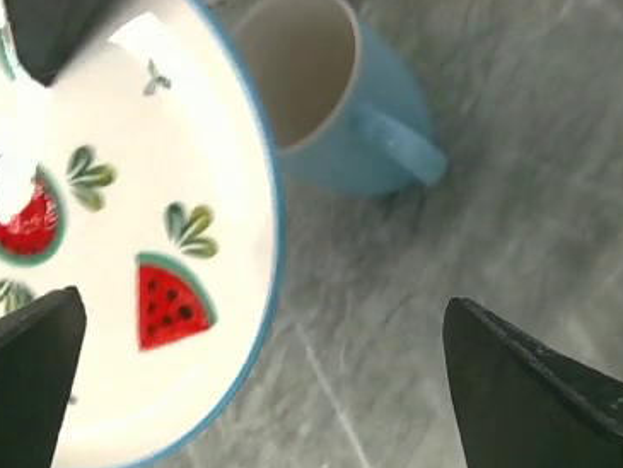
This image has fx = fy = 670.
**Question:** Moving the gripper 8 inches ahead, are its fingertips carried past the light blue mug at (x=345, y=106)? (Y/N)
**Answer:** Y.

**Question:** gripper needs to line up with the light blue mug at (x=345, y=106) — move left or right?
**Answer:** right

